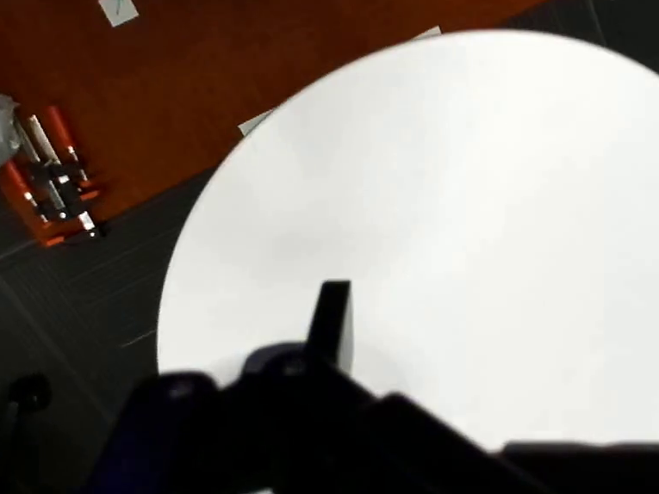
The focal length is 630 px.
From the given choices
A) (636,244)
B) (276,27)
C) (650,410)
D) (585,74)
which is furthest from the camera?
(276,27)

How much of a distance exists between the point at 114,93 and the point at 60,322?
1.731 ft

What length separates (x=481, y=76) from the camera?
0.520 meters

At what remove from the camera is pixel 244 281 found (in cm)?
56.9

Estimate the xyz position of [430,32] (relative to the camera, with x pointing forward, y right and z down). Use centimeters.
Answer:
(132.0, 21.4, -45.8)

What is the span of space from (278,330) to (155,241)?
0.896 m

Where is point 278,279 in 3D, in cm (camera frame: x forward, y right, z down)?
(57.1, -4.4, 2.9)

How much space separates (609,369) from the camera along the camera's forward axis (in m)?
0.627

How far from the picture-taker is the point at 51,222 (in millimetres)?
1357

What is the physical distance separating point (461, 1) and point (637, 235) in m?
0.889

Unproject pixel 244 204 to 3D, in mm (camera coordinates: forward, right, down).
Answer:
(545, -71, -36)

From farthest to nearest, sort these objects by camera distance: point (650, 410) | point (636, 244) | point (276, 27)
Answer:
point (276, 27) > point (650, 410) > point (636, 244)

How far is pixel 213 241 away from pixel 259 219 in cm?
4.4

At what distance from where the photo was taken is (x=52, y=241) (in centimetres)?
136.8

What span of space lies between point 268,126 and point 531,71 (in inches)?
8.89

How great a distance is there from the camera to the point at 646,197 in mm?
566

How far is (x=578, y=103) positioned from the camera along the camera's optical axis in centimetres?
53.2

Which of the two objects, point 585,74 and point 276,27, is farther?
point 276,27

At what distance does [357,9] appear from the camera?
50.85 inches

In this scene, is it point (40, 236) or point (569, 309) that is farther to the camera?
point (40, 236)

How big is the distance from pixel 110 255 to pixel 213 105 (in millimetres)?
397

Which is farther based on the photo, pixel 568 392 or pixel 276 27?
pixel 276 27

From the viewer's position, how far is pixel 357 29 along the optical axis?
4.279 ft
